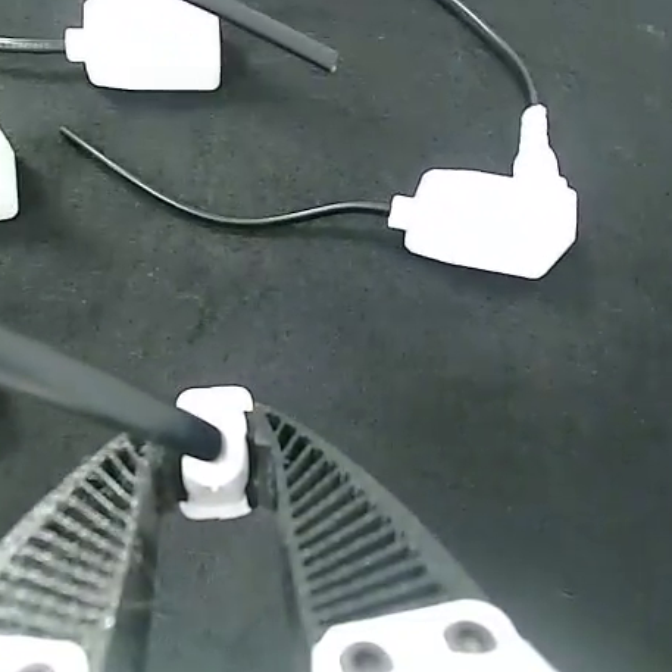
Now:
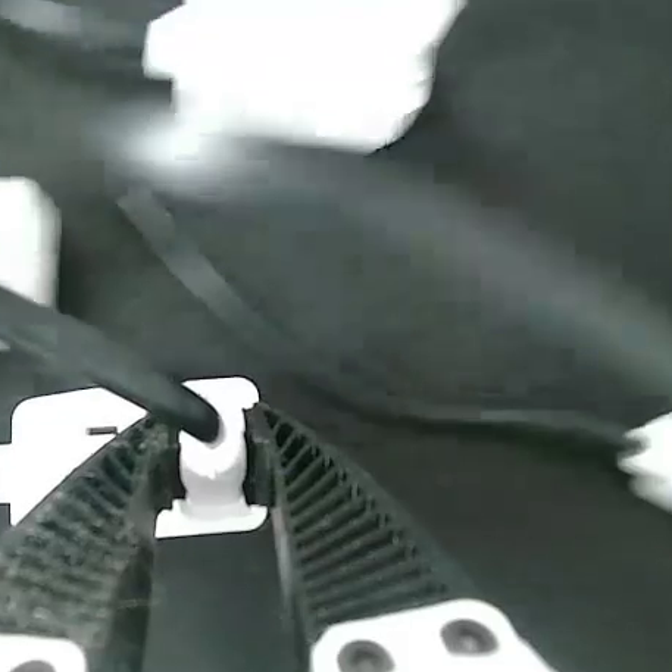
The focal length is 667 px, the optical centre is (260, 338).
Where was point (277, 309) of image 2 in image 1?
[156, 180]
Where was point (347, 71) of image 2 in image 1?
[171, 27]
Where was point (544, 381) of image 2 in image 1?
[329, 197]
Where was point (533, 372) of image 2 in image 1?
[321, 193]
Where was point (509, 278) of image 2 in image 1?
[298, 143]
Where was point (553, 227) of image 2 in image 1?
[321, 112]
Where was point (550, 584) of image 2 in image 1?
[352, 312]
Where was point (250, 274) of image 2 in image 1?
[137, 163]
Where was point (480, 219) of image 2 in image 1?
[275, 114]
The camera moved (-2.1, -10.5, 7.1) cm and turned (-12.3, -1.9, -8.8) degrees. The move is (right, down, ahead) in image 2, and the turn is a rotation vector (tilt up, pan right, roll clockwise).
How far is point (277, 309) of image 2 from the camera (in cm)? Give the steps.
Same point in image 1: (156, 180)
Lens distortion: small
With the camera's turn undone = (156, 180) rotated by (12.3, 1.9, 8.8) degrees = (210, 6)
Parallax in y = 6 - 309 = -303 px
Pixels from centre = 6 - 338 = -332 px
Depth = (focal length · move down - pixels from centre · move ahead) / parallax = (667 · (-10.5) - (-332) · 7.1) / (-303) = (-7003.5 - (-2357.2)) / (-303) = -4646.3 / (-303) = 15.3 cm
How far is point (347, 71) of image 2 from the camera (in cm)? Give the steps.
Same point in image 1: (171, 27)
Lens distortion: small
With the camera's turn undone = (171, 27) rotated by (12.3, 1.9, 8.8) degrees = (250, -179)
Parallax in y = -179 - 71 = -250 px
Pixels from centre = -179 - 338 = -517 px
Depth = (focal length · move down - pixels from centre · move ahead) / parallax = (667 · (-10.5) - (-517) · 7.1) / (-250) = (-7003.5 - (-3670.7)) / (-250) = -3332.8 / (-250) = 13.3 cm
